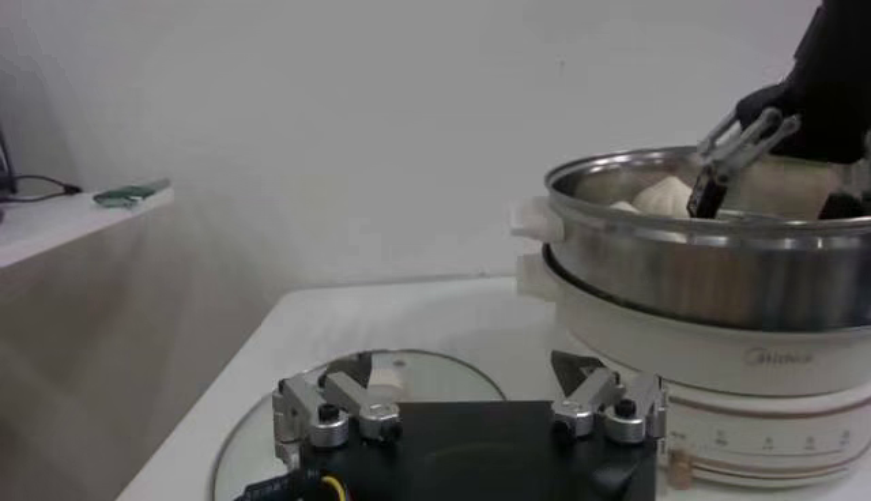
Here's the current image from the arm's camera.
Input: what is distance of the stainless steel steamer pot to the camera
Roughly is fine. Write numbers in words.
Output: Twenty-eight centimetres.
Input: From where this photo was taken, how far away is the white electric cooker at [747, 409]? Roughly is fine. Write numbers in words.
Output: Thirty-one centimetres.
